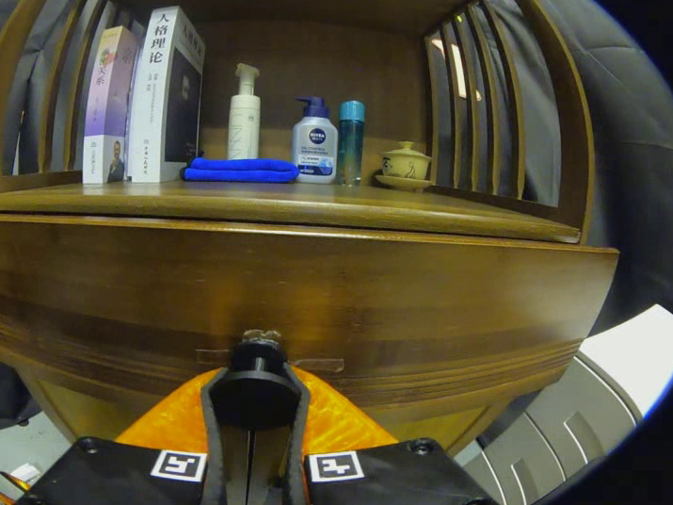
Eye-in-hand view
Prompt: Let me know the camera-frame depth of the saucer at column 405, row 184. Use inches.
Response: 16.7

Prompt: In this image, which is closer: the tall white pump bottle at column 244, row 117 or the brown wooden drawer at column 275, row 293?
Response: brown wooden drawer

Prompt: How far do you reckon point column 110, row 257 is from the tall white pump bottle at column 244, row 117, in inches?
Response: 12.2

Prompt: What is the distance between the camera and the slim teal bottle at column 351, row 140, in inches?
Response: 15.7

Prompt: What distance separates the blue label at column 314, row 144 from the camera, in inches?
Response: 14.9

